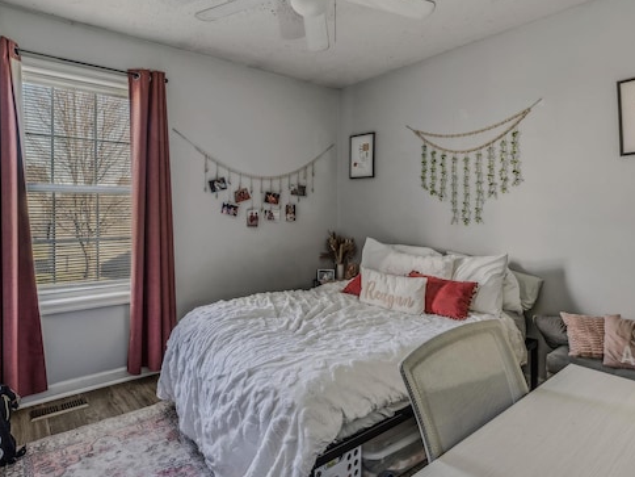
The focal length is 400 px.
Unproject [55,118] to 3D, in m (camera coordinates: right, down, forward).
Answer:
(-1.77, -0.81, 2.65)

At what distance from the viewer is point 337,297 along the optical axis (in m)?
2.96

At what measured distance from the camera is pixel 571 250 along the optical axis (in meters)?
2.51

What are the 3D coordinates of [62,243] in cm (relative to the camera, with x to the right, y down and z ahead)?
(-174, 3, 273)

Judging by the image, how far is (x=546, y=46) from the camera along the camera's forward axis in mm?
2531

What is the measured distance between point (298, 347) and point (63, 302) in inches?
67.8

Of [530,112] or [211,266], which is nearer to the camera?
[530,112]

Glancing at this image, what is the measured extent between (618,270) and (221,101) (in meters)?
3.00

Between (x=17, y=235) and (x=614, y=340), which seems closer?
(x=614, y=340)

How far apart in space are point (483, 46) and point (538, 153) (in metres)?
0.91

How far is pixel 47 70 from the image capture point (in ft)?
8.24

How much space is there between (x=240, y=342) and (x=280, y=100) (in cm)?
237

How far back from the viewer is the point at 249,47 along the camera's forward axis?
9.72 ft

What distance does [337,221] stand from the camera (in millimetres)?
4107

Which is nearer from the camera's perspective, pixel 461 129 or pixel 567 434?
pixel 567 434

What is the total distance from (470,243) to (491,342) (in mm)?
1854

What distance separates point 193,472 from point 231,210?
6.32ft

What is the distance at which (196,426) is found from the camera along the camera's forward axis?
6.76ft

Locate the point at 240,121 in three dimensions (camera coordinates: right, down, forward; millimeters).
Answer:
(-659, -1007, 3367)

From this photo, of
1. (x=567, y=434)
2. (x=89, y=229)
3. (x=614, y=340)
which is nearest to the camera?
(x=567, y=434)

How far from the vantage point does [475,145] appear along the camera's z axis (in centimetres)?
295

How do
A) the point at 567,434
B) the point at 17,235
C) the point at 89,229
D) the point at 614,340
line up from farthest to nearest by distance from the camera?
the point at 89,229 > the point at 17,235 > the point at 614,340 > the point at 567,434

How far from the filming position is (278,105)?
11.8 feet
